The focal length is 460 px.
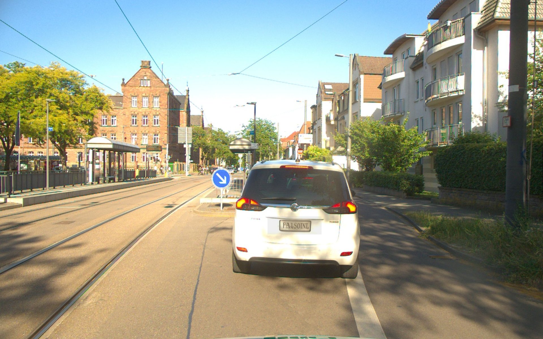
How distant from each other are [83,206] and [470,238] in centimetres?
1454

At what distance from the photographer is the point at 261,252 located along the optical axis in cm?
591

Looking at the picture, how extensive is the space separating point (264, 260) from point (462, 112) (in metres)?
23.0

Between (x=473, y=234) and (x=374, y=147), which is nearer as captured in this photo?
(x=473, y=234)

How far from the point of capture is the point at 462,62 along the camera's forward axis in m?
25.9

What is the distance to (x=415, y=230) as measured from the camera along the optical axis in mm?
12208

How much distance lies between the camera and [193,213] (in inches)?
584

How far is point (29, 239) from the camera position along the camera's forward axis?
969cm

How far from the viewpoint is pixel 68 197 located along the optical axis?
21.6 meters

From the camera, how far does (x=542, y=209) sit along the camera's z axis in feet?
41.8

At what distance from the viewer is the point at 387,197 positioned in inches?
943

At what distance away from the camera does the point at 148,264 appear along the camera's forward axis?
727cm

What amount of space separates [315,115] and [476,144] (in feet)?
192

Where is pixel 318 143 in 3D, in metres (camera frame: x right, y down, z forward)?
(6.56, -3.37, 70.18)

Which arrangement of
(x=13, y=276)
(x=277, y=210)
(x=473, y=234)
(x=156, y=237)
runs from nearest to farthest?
(x=277, y=210) < (x=13, y=276) < (x=473, y=234) < (x=156, y=237)

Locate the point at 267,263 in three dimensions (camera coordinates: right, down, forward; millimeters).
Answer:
(-111, 1191, 5907)

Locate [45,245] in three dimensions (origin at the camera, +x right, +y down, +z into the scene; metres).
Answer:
(-4.51, 1.47, 8.95)

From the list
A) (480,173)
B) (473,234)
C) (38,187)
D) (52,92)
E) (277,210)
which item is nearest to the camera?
(277,210)

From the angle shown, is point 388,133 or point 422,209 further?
point 388,133

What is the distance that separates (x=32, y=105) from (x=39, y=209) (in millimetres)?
42443

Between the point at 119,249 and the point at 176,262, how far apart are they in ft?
5.83

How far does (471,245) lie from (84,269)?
23.2 ft

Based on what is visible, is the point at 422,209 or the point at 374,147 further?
the point at 374,147
